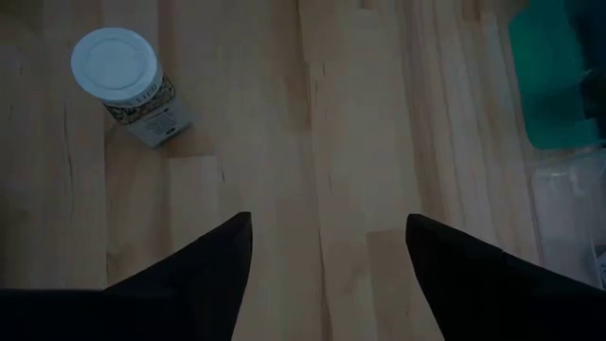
Estimate depth: the white-topped jar at (116, 67). I need it in cm. Digits only. -> 17.2
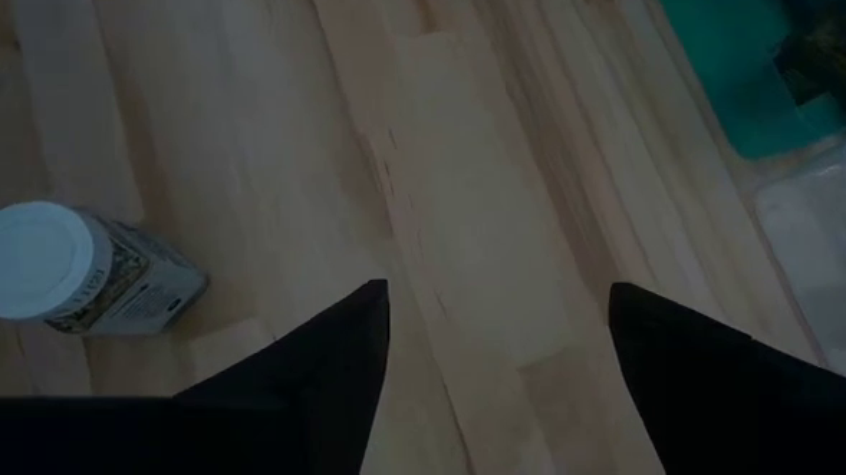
Estimate depth: the lid at (55, 246). I need it in cm. Digits only. -> 17.4
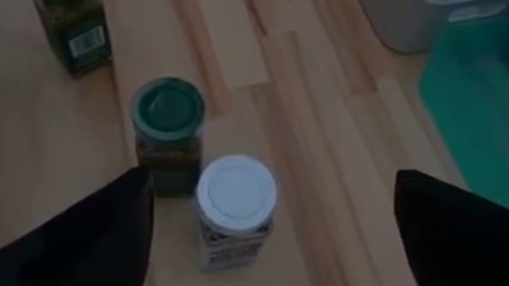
Estimate depth: the white-topped jar at (238, 183). I need it in cm. Digits only. -> 27.4
